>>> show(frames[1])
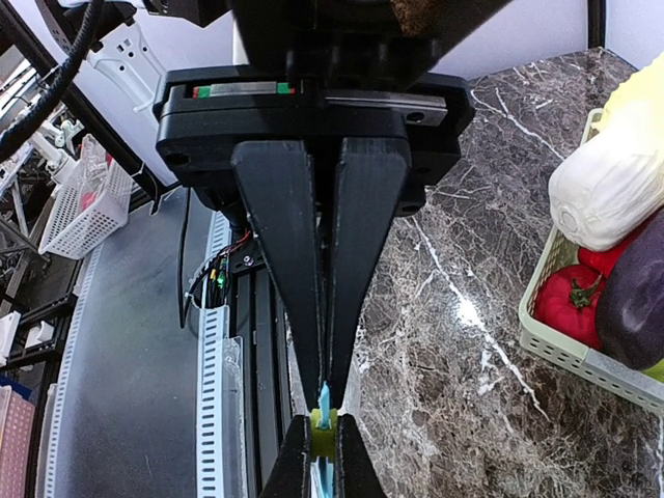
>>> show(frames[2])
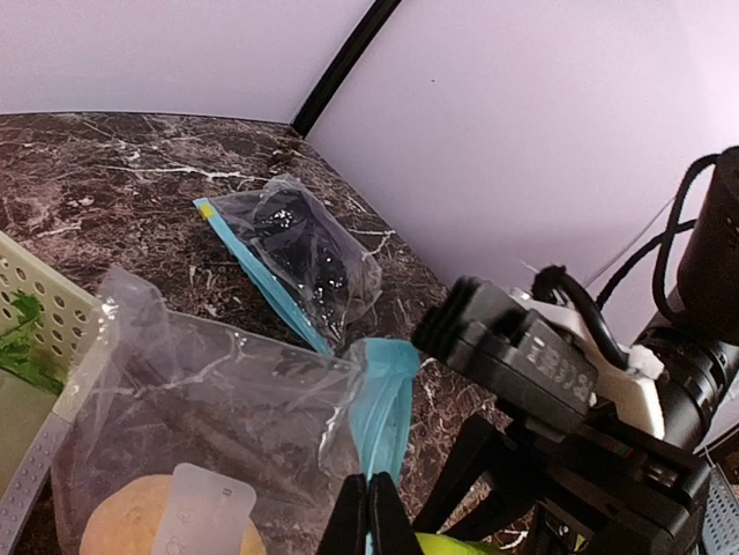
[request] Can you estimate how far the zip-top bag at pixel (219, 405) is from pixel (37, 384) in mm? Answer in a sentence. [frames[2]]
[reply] I'd say 128 millimetres.
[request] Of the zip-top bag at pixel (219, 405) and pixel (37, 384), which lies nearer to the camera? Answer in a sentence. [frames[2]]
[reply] The nearer one is pixel (37, 384).
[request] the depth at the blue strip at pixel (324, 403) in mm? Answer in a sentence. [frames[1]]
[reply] It's roughly 92 millimetres from the lens.
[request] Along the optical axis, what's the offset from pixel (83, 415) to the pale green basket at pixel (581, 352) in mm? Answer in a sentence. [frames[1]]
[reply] I'd say -247 millimetres.
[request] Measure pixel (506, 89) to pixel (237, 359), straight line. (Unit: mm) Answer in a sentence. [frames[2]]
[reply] They're about 577 millimetres apart.
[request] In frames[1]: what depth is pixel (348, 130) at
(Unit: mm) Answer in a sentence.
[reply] That's 90 millimetres.
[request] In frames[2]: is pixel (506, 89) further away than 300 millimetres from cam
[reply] Yes.
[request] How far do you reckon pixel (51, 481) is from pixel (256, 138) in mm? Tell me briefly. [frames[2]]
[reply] Around 555 millimetres.
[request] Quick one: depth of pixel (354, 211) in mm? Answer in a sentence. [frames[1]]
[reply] That's 91 millimetres.
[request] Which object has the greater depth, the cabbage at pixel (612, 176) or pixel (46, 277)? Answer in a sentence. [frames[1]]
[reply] Pixel (46, 277) lies farther out.
